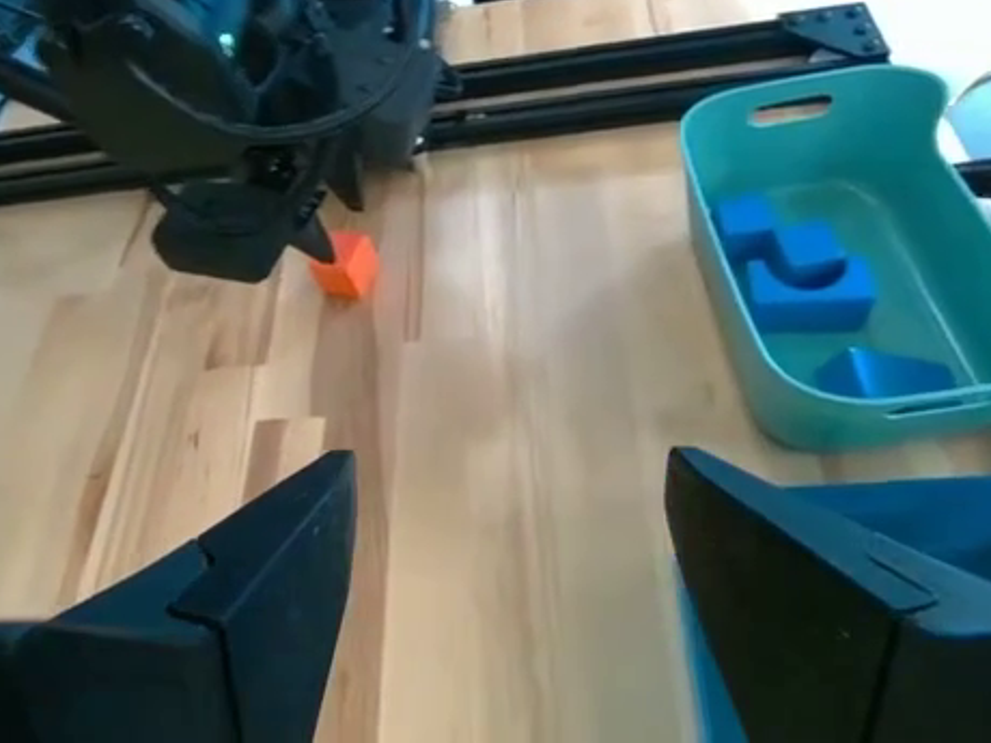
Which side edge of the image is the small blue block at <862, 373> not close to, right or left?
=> Left
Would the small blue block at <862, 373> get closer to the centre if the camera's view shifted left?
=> No
